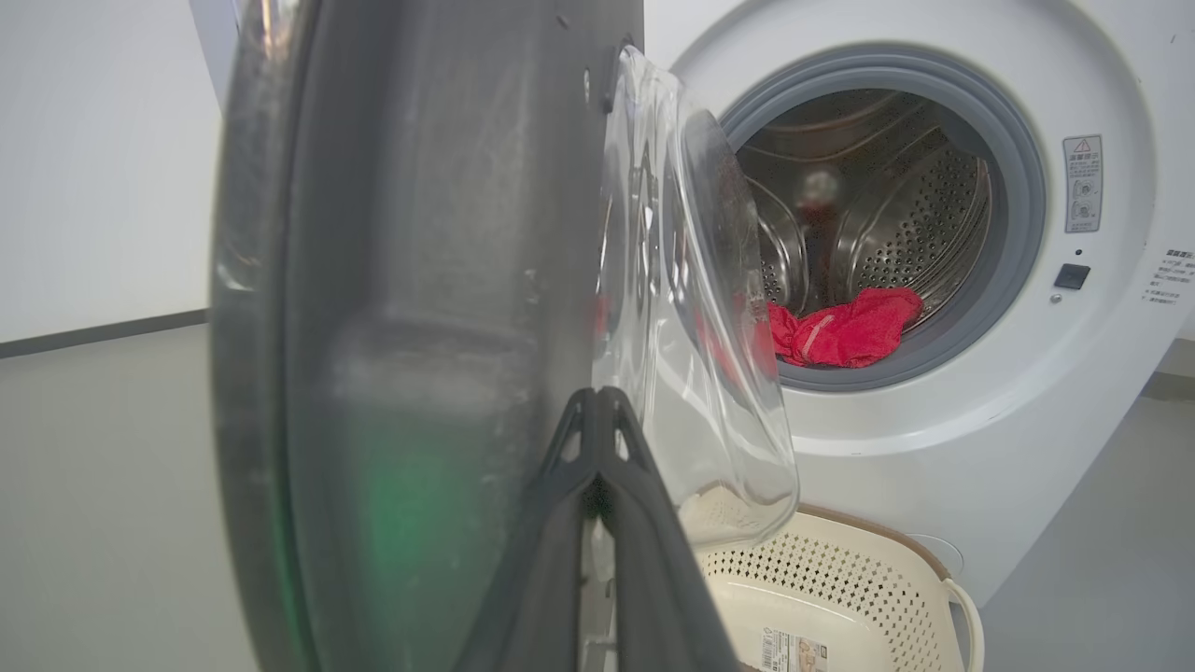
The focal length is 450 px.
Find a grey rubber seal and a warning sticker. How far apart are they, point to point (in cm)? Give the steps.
Grey rubber seal: pixel (915, 71), depth ≈ 35.9 cm
Warning sticker: pixel (1080, 147), depth ≈ 34.4 cm
Difference in the image plane ≈ 14.5 cm
Depth difference = 35.9 - 34.4 = 1.5 cm
Distance = sqrt(difference in the image plane^2 + depth difference^2) = sqrt(14.5^2 + 1.5^2) = 14.6 cm
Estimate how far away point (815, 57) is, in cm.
38.1
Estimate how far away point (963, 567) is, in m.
0.546
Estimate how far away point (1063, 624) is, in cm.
57.4
